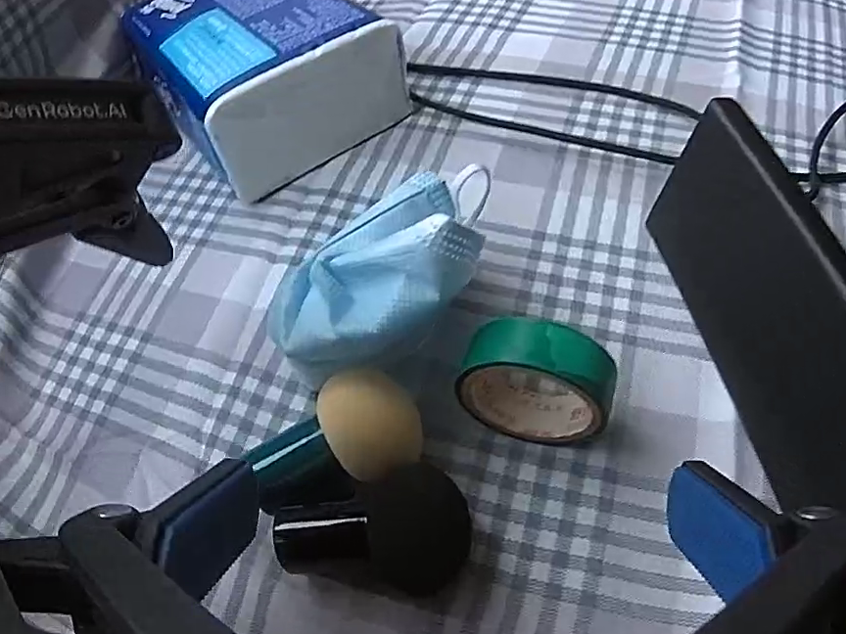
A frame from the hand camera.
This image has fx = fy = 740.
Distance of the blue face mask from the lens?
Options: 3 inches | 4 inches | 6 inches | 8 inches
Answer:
8 inches
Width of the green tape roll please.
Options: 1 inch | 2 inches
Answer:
2 inches
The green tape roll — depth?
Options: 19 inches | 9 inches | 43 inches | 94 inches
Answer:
9 inches
